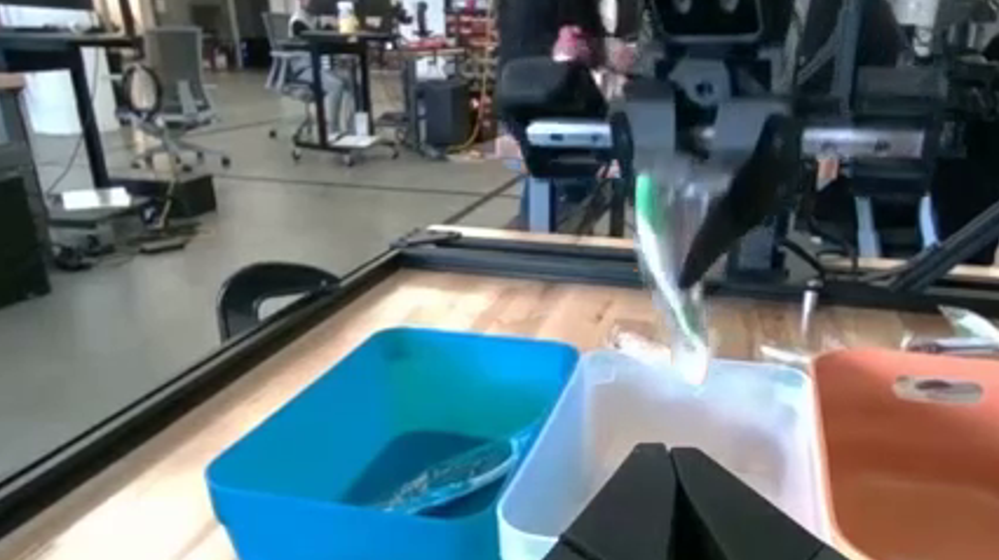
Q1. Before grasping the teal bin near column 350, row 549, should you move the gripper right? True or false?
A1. False

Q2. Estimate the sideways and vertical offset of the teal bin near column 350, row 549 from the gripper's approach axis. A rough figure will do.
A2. Left by 112 mm and down by 118 mm

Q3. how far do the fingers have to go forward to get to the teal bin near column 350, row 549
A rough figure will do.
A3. 165 mm

